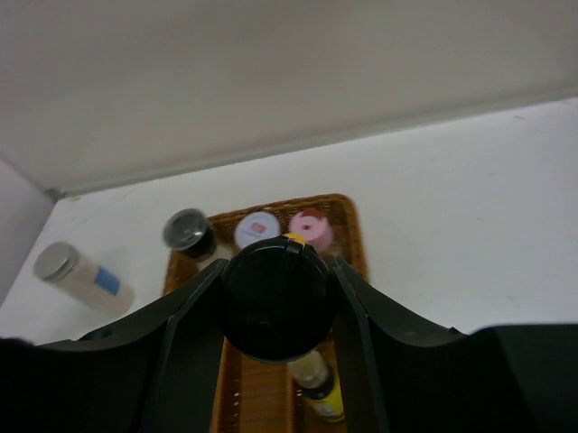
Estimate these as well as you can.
<question>For pixel (x=195, y=36) and pixel (x=219, y=341), whose distance to the camera is larger? Reply in plain English.</question>
<answer>Looks like pixel (x=195, y=36).</answer>
<question>Which one is farther, camera-wise: pixel (x=560, y=321) or pixel (x=134, y=411)? Reply in plain English.</question>
<answer>That would be pixel (x=560, y=321).</answer>
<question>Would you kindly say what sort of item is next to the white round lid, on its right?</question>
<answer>A pink round item</answer>
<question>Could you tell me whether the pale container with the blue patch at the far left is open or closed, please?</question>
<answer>Closed, with its lid on</answer>
<question>So how far away from us is pixel (x=331, y=118) in this picture, in cm? Round it. Reply in plain English.</question>
<answer>I'd say 68 cm.</answer>
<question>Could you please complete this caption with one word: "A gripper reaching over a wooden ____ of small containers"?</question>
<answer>Tray</answer>
<question>I want the one farther from the camera, pixel (x=350, y=103) or the point at (x=277, y=296). Reply in plain English.</question>
<answer>Farther: pixel (x=350, y=103)</answer>
